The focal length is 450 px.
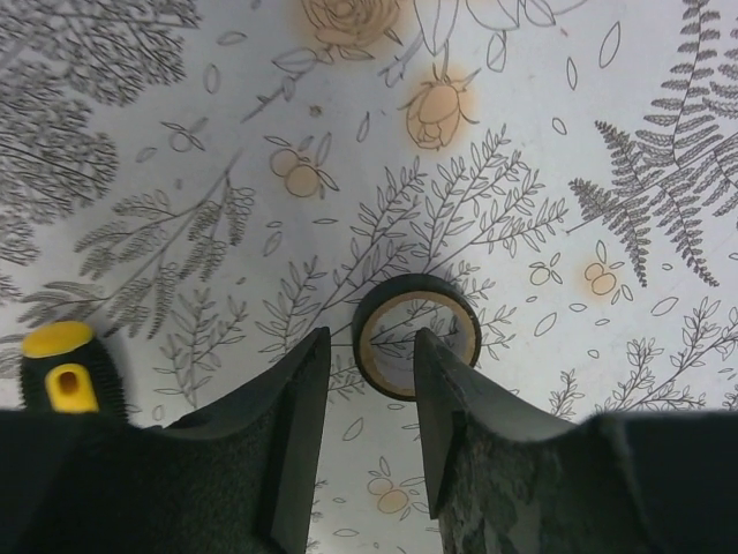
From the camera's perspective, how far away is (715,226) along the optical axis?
0.16m

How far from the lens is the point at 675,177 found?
14.8 cm

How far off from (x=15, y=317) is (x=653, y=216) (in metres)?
0.21

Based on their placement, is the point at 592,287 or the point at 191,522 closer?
the point at 191,522

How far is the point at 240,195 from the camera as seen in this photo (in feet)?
0.45

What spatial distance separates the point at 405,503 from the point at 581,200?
5.28 inches

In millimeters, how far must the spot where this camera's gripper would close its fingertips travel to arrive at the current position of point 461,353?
33

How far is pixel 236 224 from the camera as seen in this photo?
140 mm

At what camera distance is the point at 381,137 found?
13.5cm

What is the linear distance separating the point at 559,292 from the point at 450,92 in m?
0.08

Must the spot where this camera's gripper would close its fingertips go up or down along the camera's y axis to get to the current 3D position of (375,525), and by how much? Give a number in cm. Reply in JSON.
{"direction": "down", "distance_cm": 8.2}

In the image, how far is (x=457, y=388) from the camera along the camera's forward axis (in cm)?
9.2

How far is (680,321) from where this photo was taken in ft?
0.55

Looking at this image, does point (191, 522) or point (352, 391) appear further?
point (352, 391)

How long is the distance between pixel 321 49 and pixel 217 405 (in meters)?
0.10

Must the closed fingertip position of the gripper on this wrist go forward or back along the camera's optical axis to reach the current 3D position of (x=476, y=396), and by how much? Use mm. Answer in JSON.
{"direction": "back", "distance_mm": 61}

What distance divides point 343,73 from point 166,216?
0.222 ft

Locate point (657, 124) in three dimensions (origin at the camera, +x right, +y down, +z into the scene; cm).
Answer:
(9.1, -5.0, 14.2)

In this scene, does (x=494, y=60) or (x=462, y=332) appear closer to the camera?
(x=494, y=60)

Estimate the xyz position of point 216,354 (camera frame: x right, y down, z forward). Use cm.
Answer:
(-5.3, 2.5, 15.3)

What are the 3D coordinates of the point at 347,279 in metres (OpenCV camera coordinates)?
(-0.008, -0.001, 0.149)

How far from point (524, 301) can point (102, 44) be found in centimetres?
14.9

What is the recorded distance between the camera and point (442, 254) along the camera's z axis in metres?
0.15

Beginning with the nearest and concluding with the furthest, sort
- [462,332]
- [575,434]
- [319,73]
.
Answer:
[575,434] → [319,73] → [462,332]

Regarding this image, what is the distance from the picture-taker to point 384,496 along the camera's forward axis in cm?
18.0

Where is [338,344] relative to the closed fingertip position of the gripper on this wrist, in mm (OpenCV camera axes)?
(-11, 3, 7)

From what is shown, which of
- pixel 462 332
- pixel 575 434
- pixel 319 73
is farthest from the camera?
pixel 462 332
